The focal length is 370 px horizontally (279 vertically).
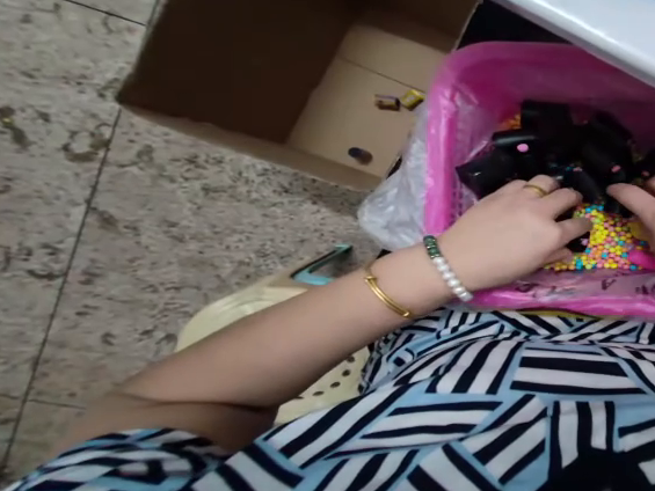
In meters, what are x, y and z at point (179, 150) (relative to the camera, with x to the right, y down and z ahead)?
(-0.261, -0.261, 1.117)

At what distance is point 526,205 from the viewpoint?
0.831 ft

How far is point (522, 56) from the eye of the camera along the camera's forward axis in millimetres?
250

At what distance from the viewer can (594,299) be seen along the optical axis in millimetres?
243

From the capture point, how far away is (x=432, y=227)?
30.6 cm

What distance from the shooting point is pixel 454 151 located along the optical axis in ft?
0.976

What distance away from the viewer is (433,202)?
0.302 metres

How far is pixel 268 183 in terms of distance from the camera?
1.054 meters

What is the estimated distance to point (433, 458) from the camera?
0.162 meters

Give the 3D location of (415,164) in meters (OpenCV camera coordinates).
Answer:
(0.053, -0.082, 0.305)

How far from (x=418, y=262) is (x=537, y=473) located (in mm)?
172

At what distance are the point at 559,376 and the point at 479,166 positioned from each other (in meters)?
0.205

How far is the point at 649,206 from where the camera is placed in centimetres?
20.7

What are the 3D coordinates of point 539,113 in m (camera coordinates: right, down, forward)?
(0.145, -0.147, 0.283)
